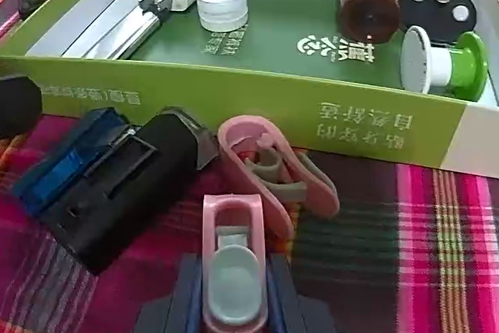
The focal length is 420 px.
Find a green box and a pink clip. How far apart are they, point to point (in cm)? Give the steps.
Green box: pixel (492, 137), depth ≈ 12.8 cm
Pink clip: pixel (233, 228), depth ≈ 12.2 cm
Gap in the image plane ≈ 9.8 cm
Depth gap = 12.8 − 12.2 = 0.6 cm
Total distance = √(gap in the image plane² + depth gap²) = √(9.8² + 0.6²) = 9.8 cm
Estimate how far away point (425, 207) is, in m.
0.14
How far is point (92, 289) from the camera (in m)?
0.13
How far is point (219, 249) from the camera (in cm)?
11.1
